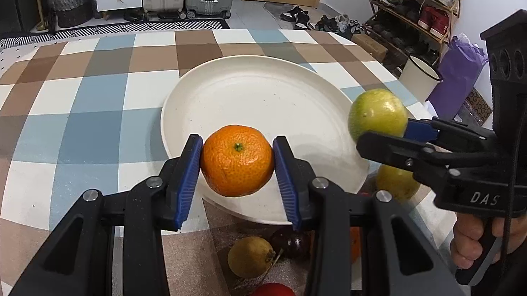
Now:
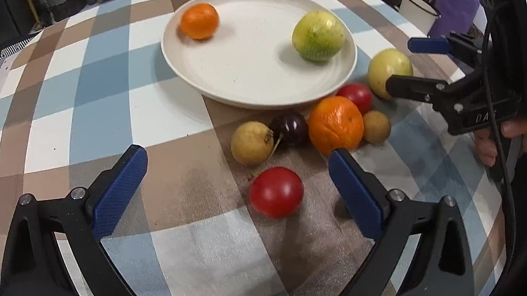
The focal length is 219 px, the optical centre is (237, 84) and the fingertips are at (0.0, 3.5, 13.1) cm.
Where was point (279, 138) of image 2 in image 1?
[279, 254]
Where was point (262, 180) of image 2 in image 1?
[258, 295]
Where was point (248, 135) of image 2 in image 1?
[249, 254]
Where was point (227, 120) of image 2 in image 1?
[224, 221]
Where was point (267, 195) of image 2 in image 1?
out of view
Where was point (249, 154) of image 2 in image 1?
[247, 271]
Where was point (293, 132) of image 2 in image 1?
[294, 247]
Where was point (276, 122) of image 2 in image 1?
[278, 238]
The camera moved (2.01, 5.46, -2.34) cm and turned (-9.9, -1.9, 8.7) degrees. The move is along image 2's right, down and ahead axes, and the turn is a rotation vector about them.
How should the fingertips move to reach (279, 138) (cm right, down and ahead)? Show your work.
Match in image 1: (279, 254)
Lens distortion: too large to triangulate
Depth by eye: about 17.2 cm
Right of the camera: about 3.4 cm
Down from the camera: about 4.4 cm
Offset = (right, down, depth) - fingertips = (3.4, 4.4, 17.2) - (0.0, 3.5, 13.1) = (3.4, 0.9, 4.1) cm
Would the fingertips close on that exact spot? no
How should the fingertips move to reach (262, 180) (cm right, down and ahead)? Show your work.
Match in image 1: (258, 295)
Lens distortion: too large to triangulate
Depth by eye: about 13.6 cm
Right of the camera: about 1.7 cm
Down from the camera: about 6.4 cm
Offset = (right, down, depth) - fingertips = (1.7, 6.4, 13.6) - (0.0, 3.5, 13.1) = (1.7, 2.9, 0.5) cm
Would the fingertips close on that exact spot? no
